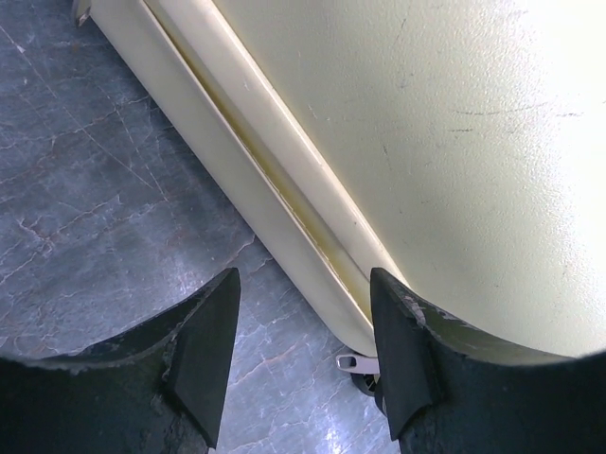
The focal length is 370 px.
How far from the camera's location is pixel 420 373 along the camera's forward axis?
80mm

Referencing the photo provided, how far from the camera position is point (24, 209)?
191 millimetres

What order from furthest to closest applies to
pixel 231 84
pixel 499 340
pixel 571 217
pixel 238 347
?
pixel 238 347 > pixel 231 84 > pixel 571 217 > pixel 499 340

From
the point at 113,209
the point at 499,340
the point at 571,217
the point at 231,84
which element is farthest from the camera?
the point at 113,209

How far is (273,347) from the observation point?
289mm

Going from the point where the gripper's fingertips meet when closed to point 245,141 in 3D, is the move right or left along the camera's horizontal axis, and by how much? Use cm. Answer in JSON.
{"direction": "left", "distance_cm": 2.4}

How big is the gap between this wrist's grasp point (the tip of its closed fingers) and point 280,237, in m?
0.05

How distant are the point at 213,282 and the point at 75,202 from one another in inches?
5.19

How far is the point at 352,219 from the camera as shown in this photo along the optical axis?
0.485 ft

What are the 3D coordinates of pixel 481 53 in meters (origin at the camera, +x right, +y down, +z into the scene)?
(0.041, -0.042, 0.088)

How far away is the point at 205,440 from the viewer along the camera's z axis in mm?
97

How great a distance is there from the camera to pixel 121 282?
221mm

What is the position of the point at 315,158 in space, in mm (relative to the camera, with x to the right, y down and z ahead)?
(3, -25, 136)

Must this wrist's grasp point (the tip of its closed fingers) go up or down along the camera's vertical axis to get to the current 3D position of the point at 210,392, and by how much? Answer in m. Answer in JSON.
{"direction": "down", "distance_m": 0.027}

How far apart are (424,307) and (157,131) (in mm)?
203

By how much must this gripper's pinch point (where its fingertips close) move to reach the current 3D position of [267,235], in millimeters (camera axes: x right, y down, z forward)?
(-21, -14, 60)

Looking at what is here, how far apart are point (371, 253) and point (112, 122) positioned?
17.2 centimetres

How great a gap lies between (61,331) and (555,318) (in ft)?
0.77

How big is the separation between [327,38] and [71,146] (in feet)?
0.56

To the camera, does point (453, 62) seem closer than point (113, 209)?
Yes

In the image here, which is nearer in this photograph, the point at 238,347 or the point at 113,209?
the point at 113,209

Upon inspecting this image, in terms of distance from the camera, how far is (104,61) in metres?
0.21

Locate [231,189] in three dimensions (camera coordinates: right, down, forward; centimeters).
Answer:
(-4.2, -2.0, 20.0)

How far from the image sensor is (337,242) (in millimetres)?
164

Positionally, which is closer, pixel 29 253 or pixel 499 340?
pixel 499 340

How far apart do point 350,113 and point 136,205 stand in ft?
0.54

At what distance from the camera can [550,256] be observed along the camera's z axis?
114 mm
